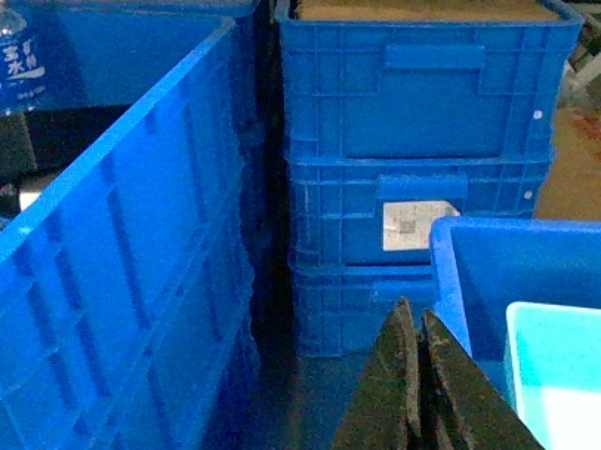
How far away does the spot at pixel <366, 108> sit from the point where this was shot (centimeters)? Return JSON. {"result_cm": 63.6}
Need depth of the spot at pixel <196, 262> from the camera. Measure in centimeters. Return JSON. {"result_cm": 55.7}
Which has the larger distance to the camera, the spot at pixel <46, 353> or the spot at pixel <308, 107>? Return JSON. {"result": "spot at pixel <308, 107>"}
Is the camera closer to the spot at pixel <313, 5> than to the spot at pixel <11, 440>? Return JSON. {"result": false}
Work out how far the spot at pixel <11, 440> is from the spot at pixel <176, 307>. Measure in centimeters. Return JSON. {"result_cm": 19.8}
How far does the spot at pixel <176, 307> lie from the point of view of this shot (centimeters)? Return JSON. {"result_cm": 52.0}
